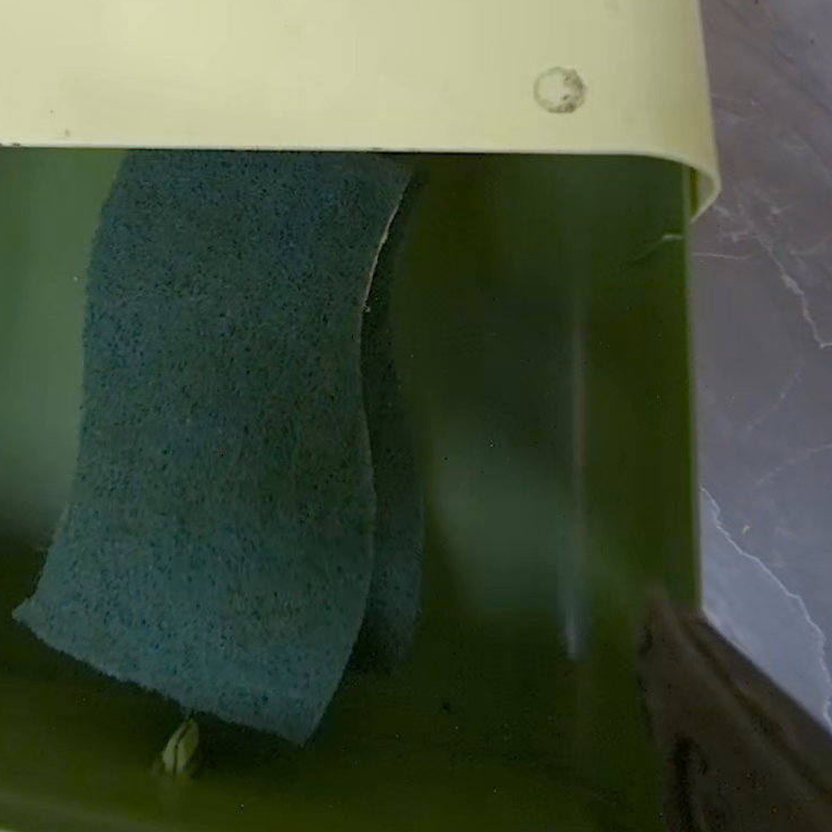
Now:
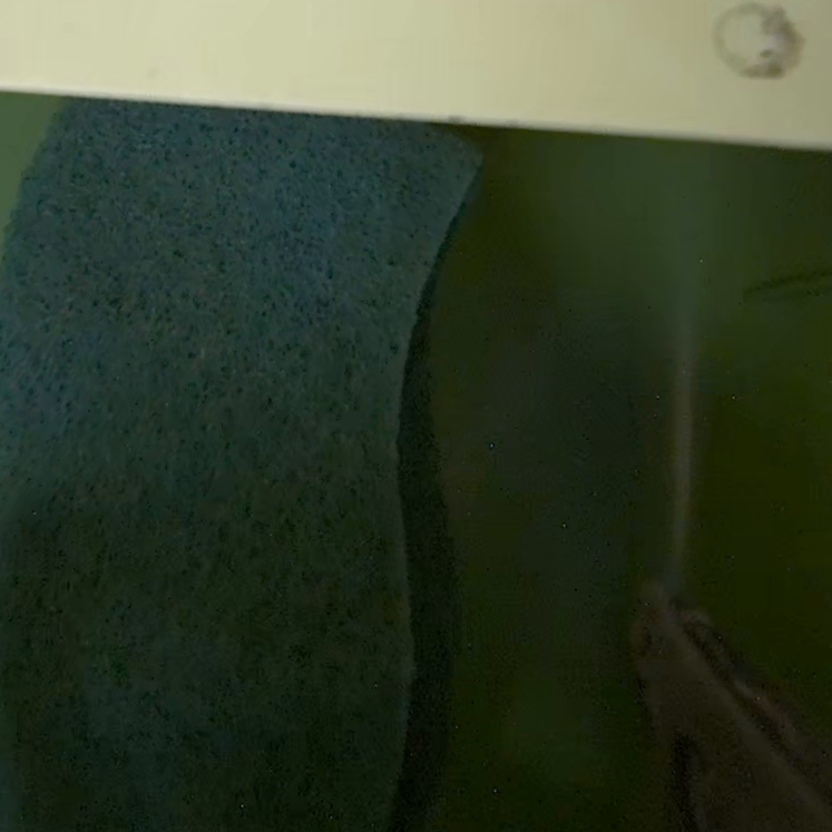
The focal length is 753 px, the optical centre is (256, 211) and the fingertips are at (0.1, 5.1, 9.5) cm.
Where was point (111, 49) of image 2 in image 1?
[161, 121]
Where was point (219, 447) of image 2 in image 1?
[242, 374]
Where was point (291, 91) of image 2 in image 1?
[273, 137]
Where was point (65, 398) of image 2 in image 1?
[139, 349]
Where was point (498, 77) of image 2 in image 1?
[401, 121]
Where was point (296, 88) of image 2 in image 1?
[276, 134]
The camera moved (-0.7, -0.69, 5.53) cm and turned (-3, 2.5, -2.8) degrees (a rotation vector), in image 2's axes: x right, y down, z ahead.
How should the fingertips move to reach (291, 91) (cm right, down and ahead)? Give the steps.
In image 1: (273, 137)
Lens distortion: small
With the camera's turn undone = (273, 137) rotated by (3, -2.5, 2.8) degrees = (245, 97)
Shift in x = 245 - 291 = -46 px
Pixels from centre = 245 - 256 = -11 px
Depth = (focal length * move right - pixels from centre * move ahead) / shift = (753 * (-0.7) - (-11) * 5.53) / (-46) = (-527.1 - (-60.83)) / (-46) = -466.27 / (-46) = 10.1 cm
Right of the camera = (x - centre x) * depth / focal length = (291 - 256) * 10.1 / 753 = 0.5 cm
Down from the camera = (y - centre y) * depth / focal length = (91 - 211) * 10.1 / 753 = -1.6 cm
From the fingertips = (right, down, depth) - fingertips = (0.5, -1.6, 10.1) - (0.1, 5.1, 9.5) = (0.4, -6.7, 0.6) cm
Between the fingers? no
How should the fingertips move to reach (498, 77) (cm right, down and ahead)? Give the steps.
In image 1: (401, 121)
Lens distortion: small
With the camera's turn undone = (401, 121) rotated by (3, -2.5, 2.8) degrees = (373, 88)
Shift in x = 373 - 498 = -125 px
Pixels from centre = 373 - 256 = 117 px
Depth = (focal length * move right - pixels from centre * move ahead) / shift = (753 * (-0.7) - 117 * 5.53) / (-125) = (-527.1 - 647.01) / (-125) = -1174.11 / (-125) = 9.4 cm
Right of the camera = (x - centre x) * depth / focal length = (498 - 256) * 9.4 / 753 = 3.0 cm
Down from the camera = (y - centre y) * depth / focal length = (77 - 211) * 9.4 / 753 = -1.7 cm
From the fingertips = (right, down, depth) - fingertips = (3.0, -1.7, 9.4) - (0.1, 5.1, 9.5) = (2.9, -6.8, -0.1) cm
Between the fingers? no
